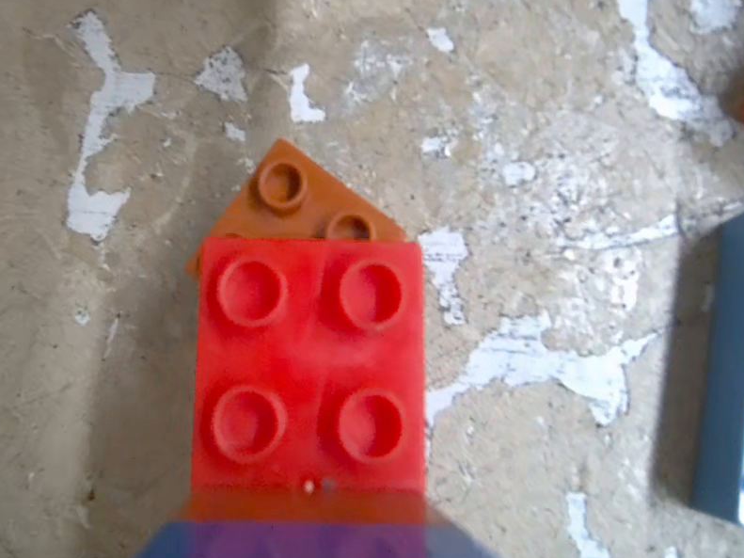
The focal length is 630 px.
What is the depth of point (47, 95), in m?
0.177
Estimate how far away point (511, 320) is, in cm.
15.3
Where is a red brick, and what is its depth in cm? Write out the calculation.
Pixel: (309, 375)
Edges: (197, 363), (423, 367)
Size in the image = √((423 - 197)² + (367 - 363)²) = 226 px
Physical size ≈ 3.0 cm
Depth = focal length · physical size / size in the image = 630 · 3.0 / 226 = 8.4 cm
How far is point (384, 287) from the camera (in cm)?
8.7
